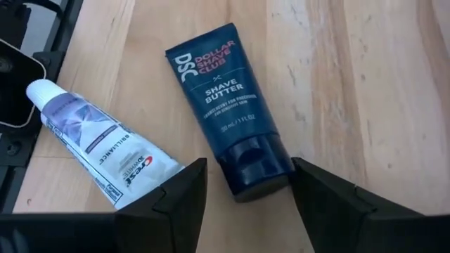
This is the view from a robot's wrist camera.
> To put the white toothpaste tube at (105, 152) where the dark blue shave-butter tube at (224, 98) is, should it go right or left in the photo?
Right
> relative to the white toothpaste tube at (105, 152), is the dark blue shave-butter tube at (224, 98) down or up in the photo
Up
